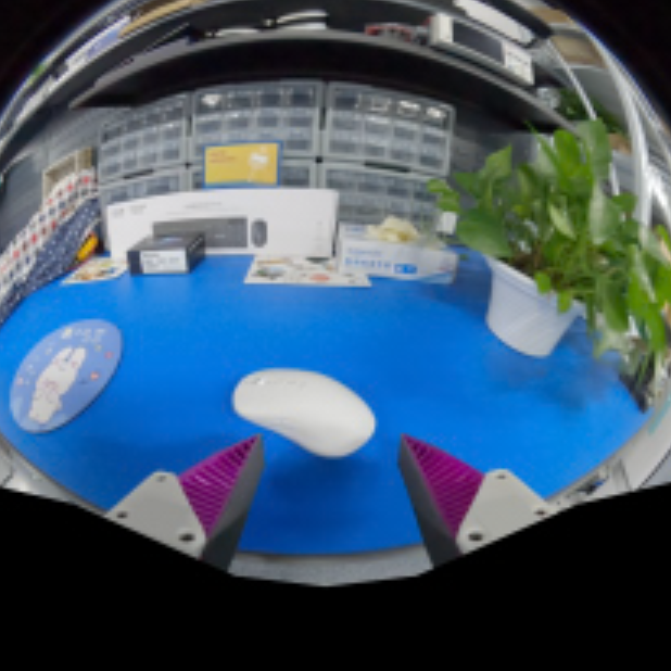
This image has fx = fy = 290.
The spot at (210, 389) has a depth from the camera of 24.8cm.
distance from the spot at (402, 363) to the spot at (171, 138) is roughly 64.0cm
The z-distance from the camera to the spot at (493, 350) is 34.5cm.
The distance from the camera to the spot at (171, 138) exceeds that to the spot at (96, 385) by 21.1cm.
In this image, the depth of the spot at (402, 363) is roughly 30.9cm.
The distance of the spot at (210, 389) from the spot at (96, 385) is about 13.7cm.
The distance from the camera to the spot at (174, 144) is 43.6cm.
